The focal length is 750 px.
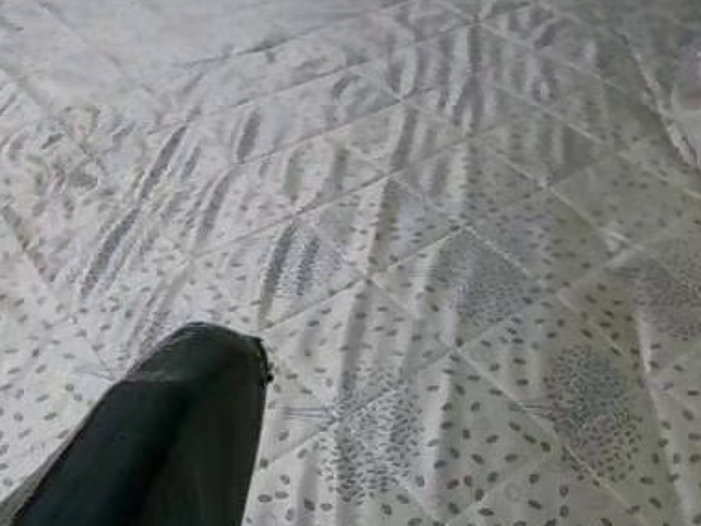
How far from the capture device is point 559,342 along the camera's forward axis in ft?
1.72

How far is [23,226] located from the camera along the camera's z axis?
2.174 feet

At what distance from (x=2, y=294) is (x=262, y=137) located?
0.27 meters

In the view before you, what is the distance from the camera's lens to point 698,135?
0.60m

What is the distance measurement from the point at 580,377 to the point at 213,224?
0.32 meters

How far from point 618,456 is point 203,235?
14.44 inches

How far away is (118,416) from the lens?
0.241 ft

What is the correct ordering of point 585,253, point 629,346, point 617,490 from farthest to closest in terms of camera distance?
point 585,253 > point 629,346 > point 617,490

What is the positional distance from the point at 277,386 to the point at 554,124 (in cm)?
39.3

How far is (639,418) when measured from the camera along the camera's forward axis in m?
0.48

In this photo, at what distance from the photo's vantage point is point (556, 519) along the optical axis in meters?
0.42

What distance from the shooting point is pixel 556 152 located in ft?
2.27

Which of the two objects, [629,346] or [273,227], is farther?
[273,227]

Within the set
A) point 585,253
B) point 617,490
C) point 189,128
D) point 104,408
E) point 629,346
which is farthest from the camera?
point 189,128

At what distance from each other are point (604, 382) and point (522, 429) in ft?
0.24

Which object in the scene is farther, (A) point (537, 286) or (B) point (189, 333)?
(A) point (537, 286)

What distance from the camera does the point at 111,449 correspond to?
0.07 meters

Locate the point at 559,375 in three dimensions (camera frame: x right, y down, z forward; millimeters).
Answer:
(143, 77, 502)

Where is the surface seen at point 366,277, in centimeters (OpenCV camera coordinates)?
(1.3, 1.2, 58.2)

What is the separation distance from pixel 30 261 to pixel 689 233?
53.2 cm

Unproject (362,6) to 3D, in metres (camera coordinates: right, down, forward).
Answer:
(0.017, -0.309, 0.935)

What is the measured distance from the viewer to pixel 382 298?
1.856 feet

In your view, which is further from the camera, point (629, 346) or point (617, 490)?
point (629, 346)
